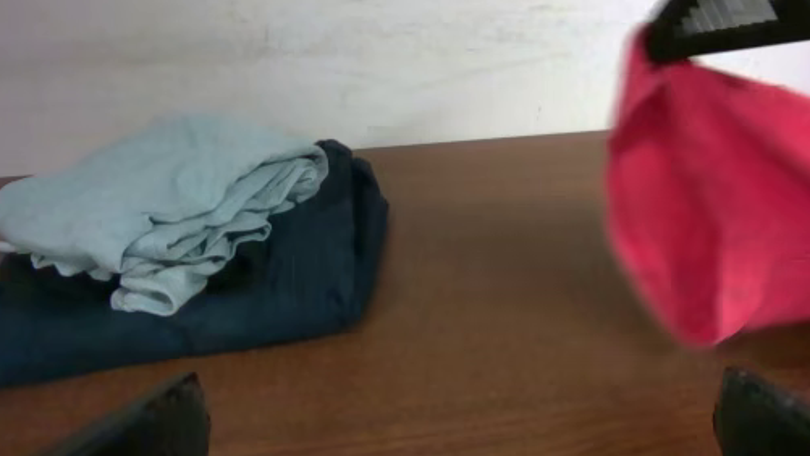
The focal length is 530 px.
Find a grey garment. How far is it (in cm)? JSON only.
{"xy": [146, 215], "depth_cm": 32.0}
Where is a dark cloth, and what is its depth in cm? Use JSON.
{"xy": [34, 332], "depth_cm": 31.2}
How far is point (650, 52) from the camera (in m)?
0.248
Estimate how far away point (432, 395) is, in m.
0.305
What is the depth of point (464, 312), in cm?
36.6
